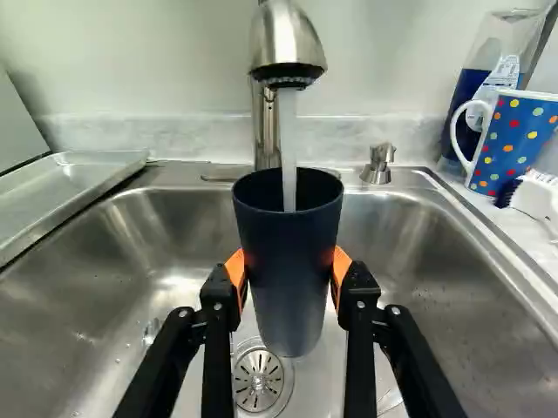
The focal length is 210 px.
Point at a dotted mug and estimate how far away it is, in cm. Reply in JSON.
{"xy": [513, 138], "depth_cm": 27.2}
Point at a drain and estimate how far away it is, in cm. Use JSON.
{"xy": [259, 380], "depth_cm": 30.2}
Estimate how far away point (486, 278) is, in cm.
22.5
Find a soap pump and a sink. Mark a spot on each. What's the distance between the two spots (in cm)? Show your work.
Soap pump: at (379, 164), depth ~ 35.5 cm
Sink: at (113, 260), depth ~ 34.7 cm
Offset across the image ~ 47.8 cm
Depth offset = 35.5 - 34.7 = 0.8 cm
Total distance = sqrt(offset across the image**2 + depth offset**2) = sqrt(47.8**2 + 0.8**2) = 47.8 cm
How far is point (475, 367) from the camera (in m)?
0.225
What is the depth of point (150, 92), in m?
0.408
